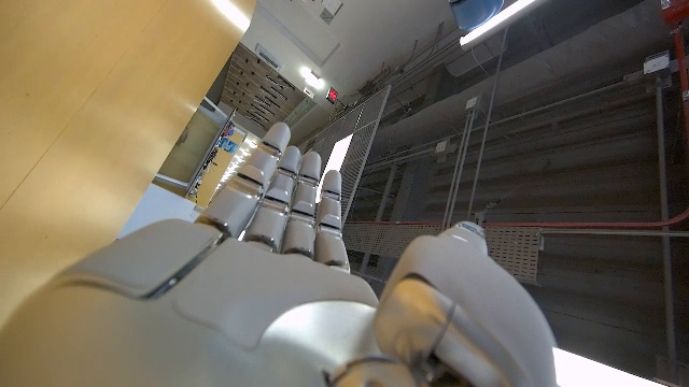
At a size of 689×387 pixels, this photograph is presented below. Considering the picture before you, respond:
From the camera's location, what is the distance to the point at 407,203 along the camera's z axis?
10.458 ft

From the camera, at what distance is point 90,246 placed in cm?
82.9

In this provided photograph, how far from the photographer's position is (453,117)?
2.700 m

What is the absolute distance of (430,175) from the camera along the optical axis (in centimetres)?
352.2

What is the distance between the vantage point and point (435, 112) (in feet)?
9.387

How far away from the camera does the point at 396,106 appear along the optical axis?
14.846 ft

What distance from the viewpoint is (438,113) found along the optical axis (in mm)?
2823

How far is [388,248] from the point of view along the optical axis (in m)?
2.505

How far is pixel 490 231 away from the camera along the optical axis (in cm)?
172.4
